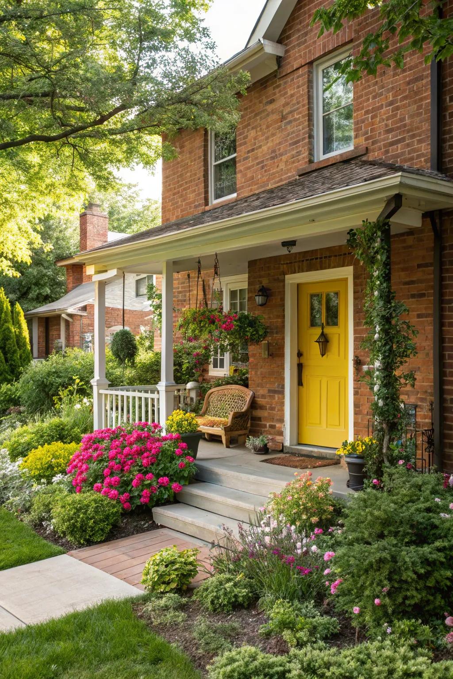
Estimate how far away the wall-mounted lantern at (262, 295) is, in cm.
864.1
